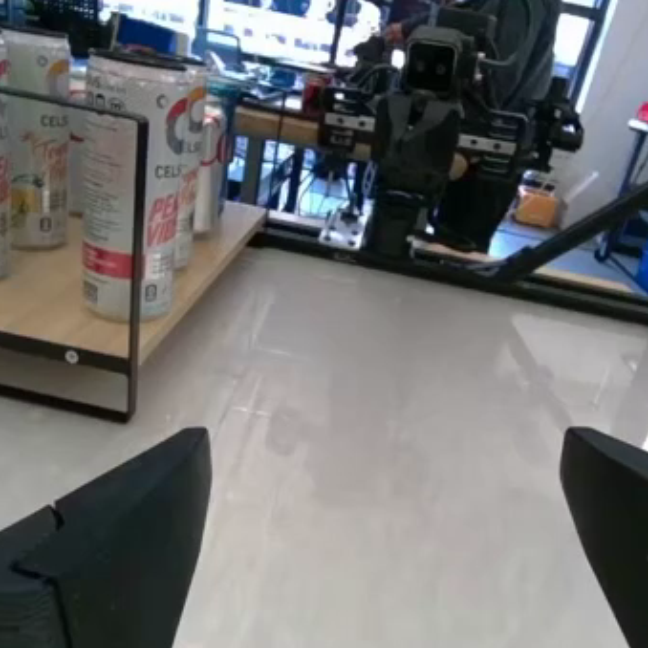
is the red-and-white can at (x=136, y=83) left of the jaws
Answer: yes
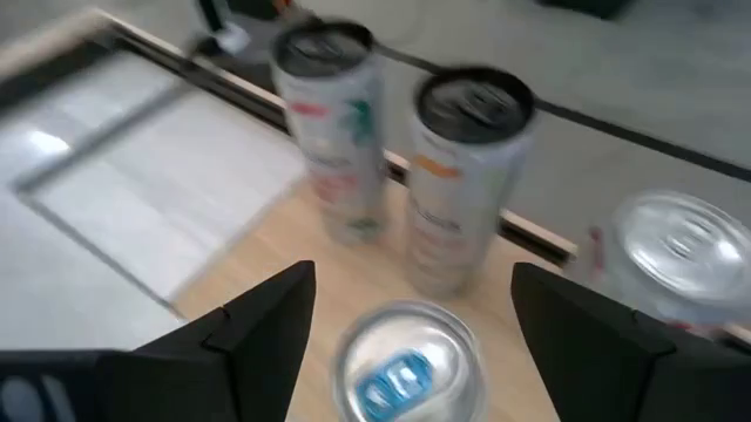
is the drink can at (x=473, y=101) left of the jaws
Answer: no
